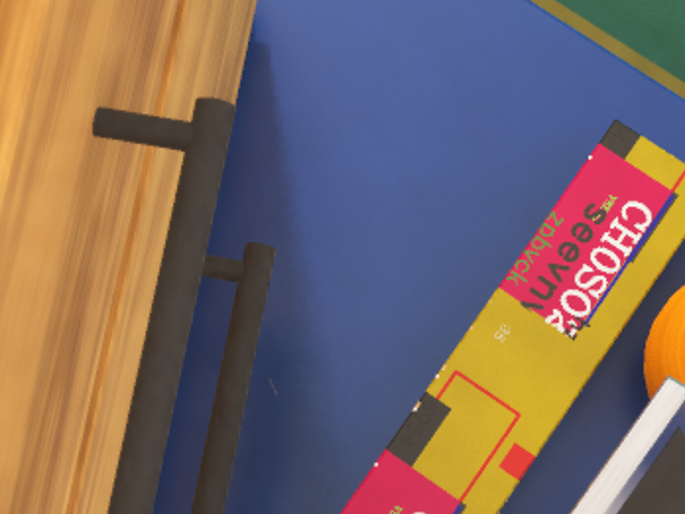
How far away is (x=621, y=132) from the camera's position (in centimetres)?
66.7

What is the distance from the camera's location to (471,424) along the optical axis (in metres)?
0.643

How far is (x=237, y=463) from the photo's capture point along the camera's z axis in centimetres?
68.0

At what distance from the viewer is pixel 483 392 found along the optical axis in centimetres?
64.6

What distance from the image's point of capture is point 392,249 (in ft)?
2.291

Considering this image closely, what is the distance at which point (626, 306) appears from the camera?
65.2 centimetres

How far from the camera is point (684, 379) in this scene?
624mm

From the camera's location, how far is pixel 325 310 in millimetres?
693
